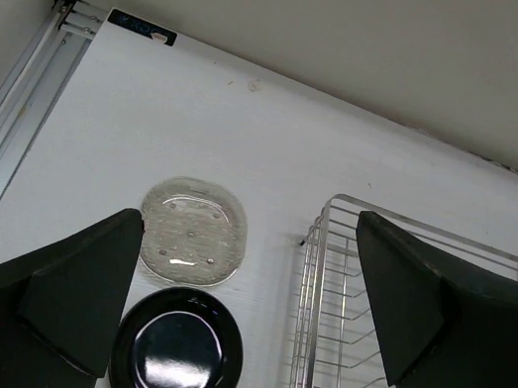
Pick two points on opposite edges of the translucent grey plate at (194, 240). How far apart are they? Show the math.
Physical size ≈ 14.6 cm
Edges: (192, 284), (195, 179)
Size in pixels = √((195 - 192)² + (284 - 179)²) = 105 px
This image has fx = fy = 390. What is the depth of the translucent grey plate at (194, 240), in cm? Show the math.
Depth = focal length × physical size / size in pixels = 390 × 14.6 / 105 = 54.2 cm
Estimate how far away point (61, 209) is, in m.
0.48
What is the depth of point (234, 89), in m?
0.67
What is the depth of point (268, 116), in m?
0.67
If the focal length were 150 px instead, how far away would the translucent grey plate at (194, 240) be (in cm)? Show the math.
Depth = focal length × physical size / size in pixels = 150 × 14.6 / 105 = 20.9 cm
